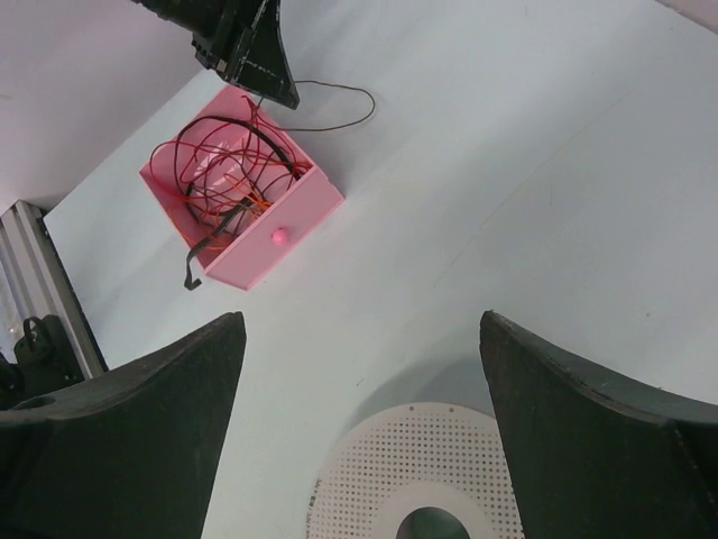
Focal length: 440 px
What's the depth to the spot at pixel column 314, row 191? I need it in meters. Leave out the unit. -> 0.434
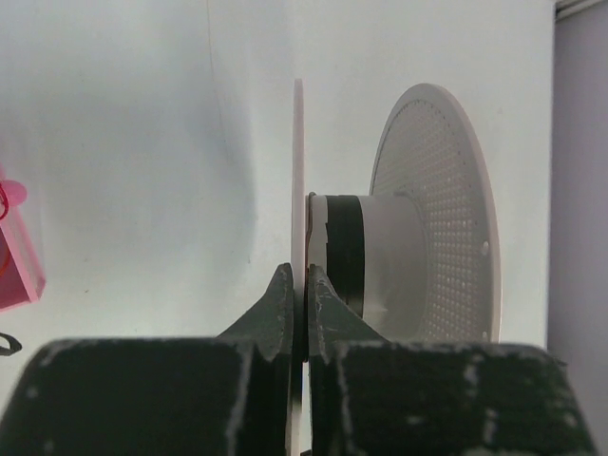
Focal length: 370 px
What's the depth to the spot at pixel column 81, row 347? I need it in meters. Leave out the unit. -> 0.034
